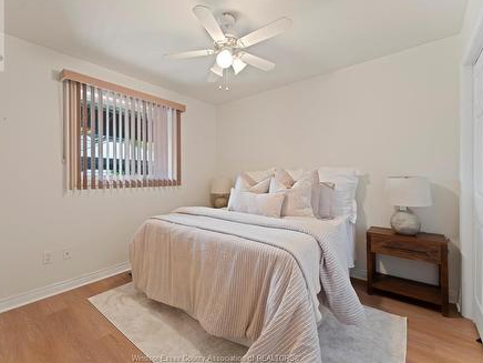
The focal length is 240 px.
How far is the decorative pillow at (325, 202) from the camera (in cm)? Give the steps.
Edge pixels: (328, 182), (326, 219)
Real span ~ 37.4 cm
Span in pixels = sqrt((328 - 326)**2 + (219 - 182)**2) = 37 px
Depth = focal length * real span / span in pixels = 240 * 37.4 / 37 = 242.6 cm
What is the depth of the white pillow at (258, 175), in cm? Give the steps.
Edge pixels: (246, 173), (275, 168)
Real span ~ 38.7 cm
Span in pixels = sqrt((275 - 246)**2 + (173 - 168)**2) = 29 px
Depth = focal length * real span / span in pixels = 240 * 38.7 / 29 = 320.3 cm
